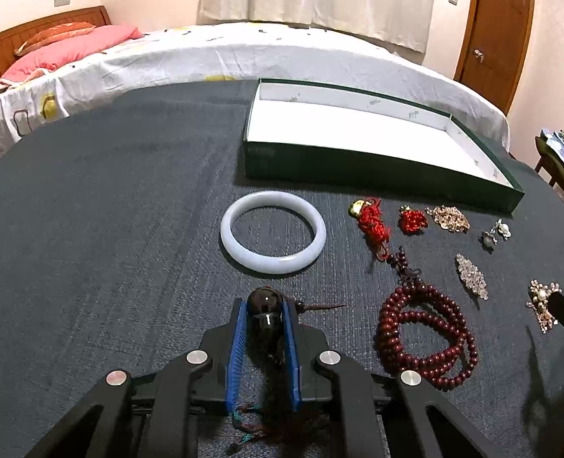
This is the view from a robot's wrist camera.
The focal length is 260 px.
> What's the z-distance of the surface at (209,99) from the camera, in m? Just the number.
0.360
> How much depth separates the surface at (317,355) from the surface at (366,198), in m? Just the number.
0.140
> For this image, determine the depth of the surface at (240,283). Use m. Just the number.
0.148
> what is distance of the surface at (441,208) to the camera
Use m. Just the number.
0.215
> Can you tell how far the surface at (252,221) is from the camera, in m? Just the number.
0.184
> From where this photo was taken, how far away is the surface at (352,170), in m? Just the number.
0.211
